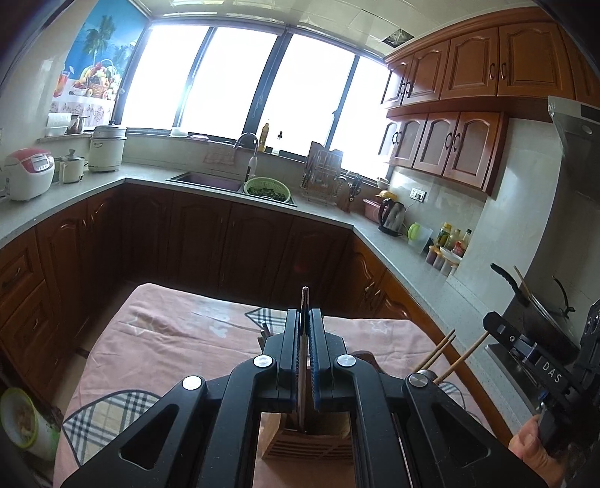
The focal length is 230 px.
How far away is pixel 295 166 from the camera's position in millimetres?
1658

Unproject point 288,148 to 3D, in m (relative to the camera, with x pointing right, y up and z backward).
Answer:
(-0.112, 0.887, -1.766)

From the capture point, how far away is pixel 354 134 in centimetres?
181.6

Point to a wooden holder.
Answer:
(308, 445)

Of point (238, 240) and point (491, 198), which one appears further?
point (238, 240)

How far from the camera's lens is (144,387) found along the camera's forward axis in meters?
0.230

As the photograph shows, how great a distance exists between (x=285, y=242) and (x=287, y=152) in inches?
33.24

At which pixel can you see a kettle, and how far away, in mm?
(392, 216), 1464 mm

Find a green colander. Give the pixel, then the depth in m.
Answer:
(267,184), 1.494 m

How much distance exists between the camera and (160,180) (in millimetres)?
1093

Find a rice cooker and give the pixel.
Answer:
(28, 178)

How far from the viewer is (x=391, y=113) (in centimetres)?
152.0

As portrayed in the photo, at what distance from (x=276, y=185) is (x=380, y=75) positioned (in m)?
1.477

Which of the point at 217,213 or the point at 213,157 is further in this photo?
the point at 213,157

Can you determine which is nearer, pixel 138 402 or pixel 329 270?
pixel 138 402

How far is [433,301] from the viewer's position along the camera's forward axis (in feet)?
2.263

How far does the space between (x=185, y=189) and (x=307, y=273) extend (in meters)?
0.872

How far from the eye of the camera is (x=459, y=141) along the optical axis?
35.51 inches

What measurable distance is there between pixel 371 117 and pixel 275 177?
1.053 meters

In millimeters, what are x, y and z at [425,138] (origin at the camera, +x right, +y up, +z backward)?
(783, 750, -1187)

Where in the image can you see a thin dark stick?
(304, 300)

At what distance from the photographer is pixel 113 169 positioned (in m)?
1.050
